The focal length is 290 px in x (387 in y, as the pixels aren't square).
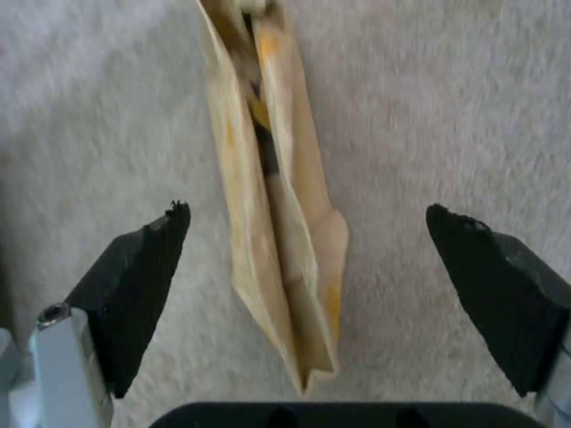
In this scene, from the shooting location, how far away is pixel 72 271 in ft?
0.771

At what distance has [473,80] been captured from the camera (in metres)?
0.192

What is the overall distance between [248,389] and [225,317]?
40mm

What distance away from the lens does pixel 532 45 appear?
0.188 m

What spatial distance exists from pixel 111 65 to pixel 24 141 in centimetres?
9.7

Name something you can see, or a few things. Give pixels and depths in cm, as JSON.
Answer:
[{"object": "brown paper bag", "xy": [279, 226], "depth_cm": 16.8}]

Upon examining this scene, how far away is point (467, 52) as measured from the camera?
195 mm

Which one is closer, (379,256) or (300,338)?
(300,338)

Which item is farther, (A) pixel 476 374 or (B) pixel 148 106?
(B) pixel 148 106

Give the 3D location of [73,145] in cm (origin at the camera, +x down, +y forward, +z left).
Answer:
(-4.5, 24.5, 18.2)

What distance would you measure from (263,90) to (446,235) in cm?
11.7

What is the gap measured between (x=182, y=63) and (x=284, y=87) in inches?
4.41

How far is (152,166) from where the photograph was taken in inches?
9.02

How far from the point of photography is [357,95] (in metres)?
0.205

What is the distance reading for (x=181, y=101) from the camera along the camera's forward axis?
0.751 feet

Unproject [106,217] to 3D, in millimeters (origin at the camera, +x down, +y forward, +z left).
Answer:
(1, 234, 147)

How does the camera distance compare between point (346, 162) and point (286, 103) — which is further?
point (346, 162)

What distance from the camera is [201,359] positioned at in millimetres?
210
